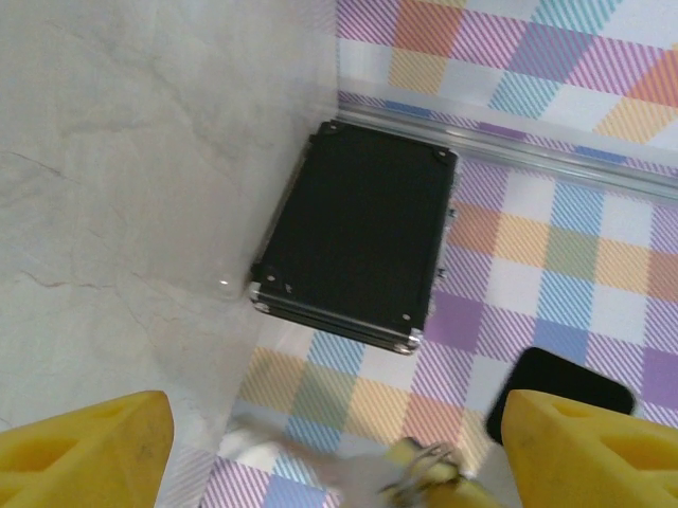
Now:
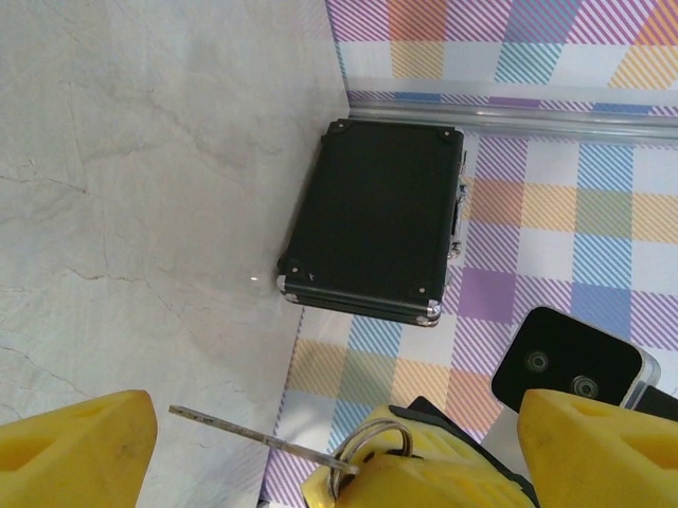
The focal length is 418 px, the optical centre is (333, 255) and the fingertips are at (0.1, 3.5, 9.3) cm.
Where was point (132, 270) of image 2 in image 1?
[102, 275]
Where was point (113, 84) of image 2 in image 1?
[115, 39]
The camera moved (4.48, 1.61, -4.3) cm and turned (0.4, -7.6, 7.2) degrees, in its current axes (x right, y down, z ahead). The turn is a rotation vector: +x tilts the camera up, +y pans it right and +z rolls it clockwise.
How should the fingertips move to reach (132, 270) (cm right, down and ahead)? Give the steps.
Same point in image 1: (102, 275)
Lens distortion: small
With the camera's turn undone = (102, 275) rotated by (-0.4, 7.6, -7.2) degrees = (174, 300)
Shift in x = 174 - 132 = 42 px
Pixels from centre = 174 - 333 = -159 px
Depth = (focal length * move right - pixels from centre * move ahead) / shift = (418 * 4.48 - (-159) * (-4.3)) / 42 = (1872.64 - 683.7) / 42 = 1188.94 / 42 = 28.3 cm
Right of the camera = (x - centre x) * depth / focal length = (132 - 333) * 28.3 / 418 = -13.6 cm
Down from the camera = (y - centre y) * depth / focal length = (270 - 255) * 28.3 / 418 = 1.0 cm
Offset = (right, down, depth) - fingertips = (-13.6, 1.0, 28.3) - (0.1, 3.5, 9.3) = (-13.7, -2.5, 19.0) cm
Would the fingertips close on that exact spot? no
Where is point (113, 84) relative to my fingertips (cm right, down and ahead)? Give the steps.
Same point in image 1: (115, 39)
Lens distortion: small
With the camera's turn undone = (115, 39) rotated by (-0.4, 7.6, -7.2) degrees = (159, 79)
Shift in x = 159 - 113 = 46 px
Pixels from centre = 159 - 333 = -174 px
Depth = (focal length * move right - pixels from centre * move ahead) / shift = (418 * 4.48 - (-174) * (-4.3)) / 46 = (1872.64 - 748.2) / 46 = 1124.44 / 46 = 24.4 cm
Right of the camera ≈ -13.0 cm
Down from the camera ≈ -10.1 cm
Offset = (right, down, depth) - fingertips = (-13.0, -10.1, 24.4) - (0.1, 3.5, 9.3) = (-13.1, -13.6, 15.1) cm
Would the fingertips close on that exact spot? no
